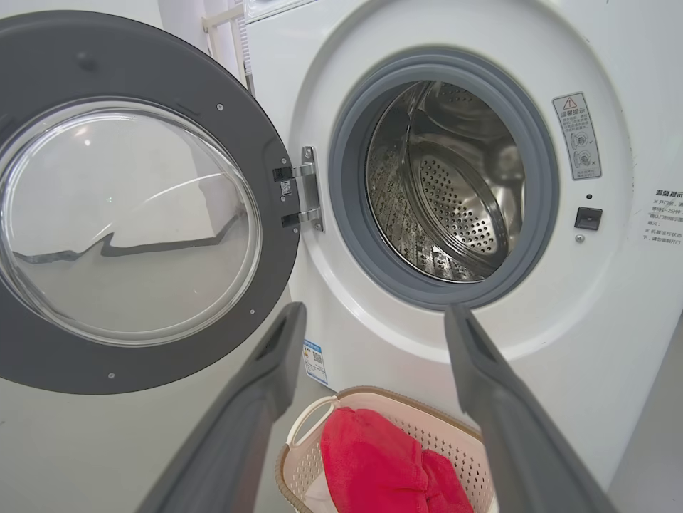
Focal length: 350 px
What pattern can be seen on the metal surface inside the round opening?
The shiny metal is dotted with many small round holes.
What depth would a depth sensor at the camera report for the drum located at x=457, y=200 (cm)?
82.3 cm
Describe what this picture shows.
Two dark gripper fingers reach toward an open front-loading washing machine, with a basket holding red fabric on the floor below it.
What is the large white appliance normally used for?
Washing clothes
